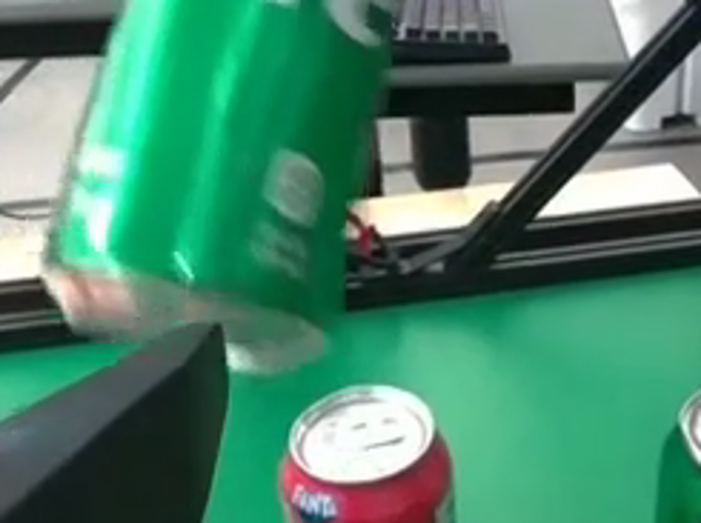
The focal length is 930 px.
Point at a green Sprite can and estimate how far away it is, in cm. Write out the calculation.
Location: (218, 161)
Edges: (105, 54), (370, 116)
Span in pixels = sqrt((370 - 105)**2 + (116 - 54)**2) = 272 px
Actual span ~ 6.0 cm
Distance from the camera = focal length * actual span / span in pixels = 930 * 6.0 / 272 = 20.5 cm
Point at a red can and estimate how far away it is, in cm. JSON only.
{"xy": [364, 475], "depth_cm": 32.9}
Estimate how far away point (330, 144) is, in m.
0.20
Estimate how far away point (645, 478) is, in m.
0.49
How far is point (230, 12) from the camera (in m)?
0.20
